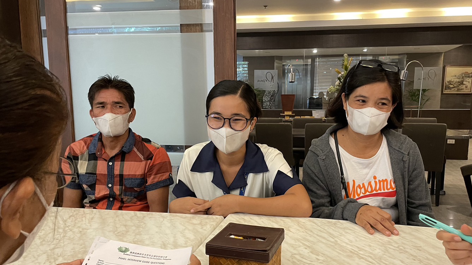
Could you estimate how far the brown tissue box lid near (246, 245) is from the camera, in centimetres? 83.7 centimetres.
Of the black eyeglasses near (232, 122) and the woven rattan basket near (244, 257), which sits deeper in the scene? The black eyeglasses.
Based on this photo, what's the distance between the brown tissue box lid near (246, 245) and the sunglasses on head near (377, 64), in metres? 0.868 metres.
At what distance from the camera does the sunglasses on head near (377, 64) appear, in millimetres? 1451 millimetres.
